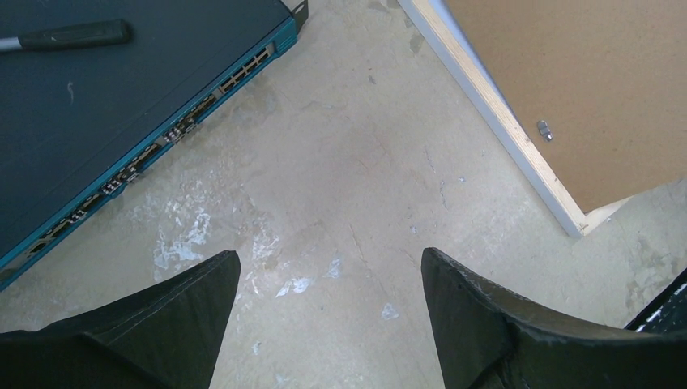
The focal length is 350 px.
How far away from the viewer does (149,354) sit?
7.9cm

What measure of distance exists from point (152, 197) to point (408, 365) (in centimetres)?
29.9

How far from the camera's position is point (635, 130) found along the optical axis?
0.990 feet

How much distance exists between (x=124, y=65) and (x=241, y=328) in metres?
0.26

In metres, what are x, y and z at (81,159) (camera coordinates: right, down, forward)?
(-0.223, -0.032, 0.287)

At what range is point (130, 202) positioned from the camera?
0.33 m

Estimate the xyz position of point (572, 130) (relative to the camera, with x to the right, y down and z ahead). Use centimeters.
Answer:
(21.9, -6.6, 33.8)

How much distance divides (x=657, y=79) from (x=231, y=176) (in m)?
0.38

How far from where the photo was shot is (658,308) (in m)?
0.36

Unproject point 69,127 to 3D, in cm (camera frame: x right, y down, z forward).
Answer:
(-23.4, -5.9, 28.7)

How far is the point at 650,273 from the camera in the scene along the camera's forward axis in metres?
0.37

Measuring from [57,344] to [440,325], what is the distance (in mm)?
105

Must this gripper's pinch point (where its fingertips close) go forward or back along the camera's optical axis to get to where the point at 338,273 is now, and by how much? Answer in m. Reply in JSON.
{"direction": "forward", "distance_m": 0.194}

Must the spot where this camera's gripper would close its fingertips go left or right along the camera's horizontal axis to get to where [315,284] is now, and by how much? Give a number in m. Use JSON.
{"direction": "left", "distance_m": 0.025}

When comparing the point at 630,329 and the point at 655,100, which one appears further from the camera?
the point at 630,329

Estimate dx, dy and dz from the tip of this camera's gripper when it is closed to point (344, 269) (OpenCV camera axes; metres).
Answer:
(0.004, 0.045, 0.195)

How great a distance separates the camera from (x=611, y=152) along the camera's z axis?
1.058 ft

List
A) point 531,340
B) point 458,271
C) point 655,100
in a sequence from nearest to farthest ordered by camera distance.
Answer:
point 531,340 → point 458,271 → point 655,100

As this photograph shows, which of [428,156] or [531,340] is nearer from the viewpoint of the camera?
[531,340]

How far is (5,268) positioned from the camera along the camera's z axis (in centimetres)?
29.0

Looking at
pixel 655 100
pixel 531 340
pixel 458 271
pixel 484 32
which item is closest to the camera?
pixel 531 340

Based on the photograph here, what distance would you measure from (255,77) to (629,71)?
1.093ft

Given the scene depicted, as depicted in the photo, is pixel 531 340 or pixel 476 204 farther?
pixel 476 204

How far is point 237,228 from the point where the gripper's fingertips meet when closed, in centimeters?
21.4

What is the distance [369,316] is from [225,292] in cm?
23.7

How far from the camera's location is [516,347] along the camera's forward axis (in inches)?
2.72

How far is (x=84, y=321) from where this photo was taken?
0.246ft
